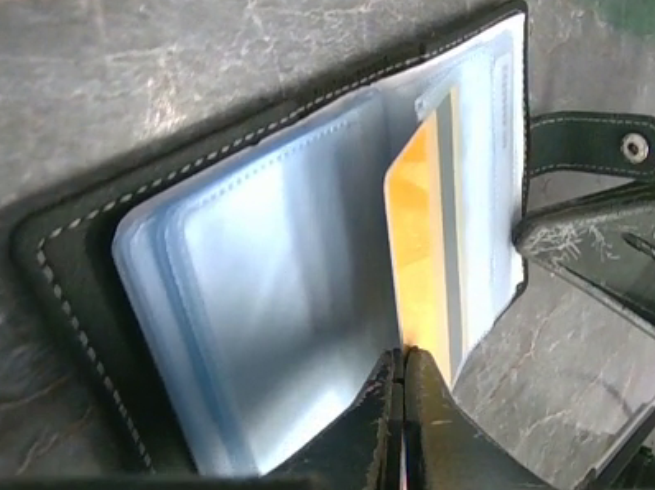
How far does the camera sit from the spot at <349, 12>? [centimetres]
14 centimetres
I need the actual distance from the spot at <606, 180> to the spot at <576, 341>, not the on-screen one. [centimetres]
9 centimetres
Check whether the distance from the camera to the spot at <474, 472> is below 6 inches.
yes
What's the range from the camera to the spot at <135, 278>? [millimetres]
104 millimetres
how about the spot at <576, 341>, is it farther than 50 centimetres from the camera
no
